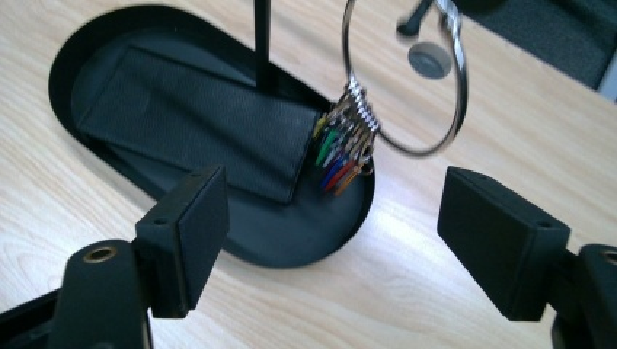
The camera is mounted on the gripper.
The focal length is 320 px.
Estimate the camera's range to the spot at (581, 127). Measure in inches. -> It's 13 inches away.
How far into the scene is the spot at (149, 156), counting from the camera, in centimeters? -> Looks like 26 centimeters.
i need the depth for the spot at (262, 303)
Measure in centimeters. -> Somewhere near 25 centimeters.
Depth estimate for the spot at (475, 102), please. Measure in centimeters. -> Somewhere near 33 centimeters.
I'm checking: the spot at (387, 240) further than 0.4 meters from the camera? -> no
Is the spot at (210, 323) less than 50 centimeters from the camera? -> yes
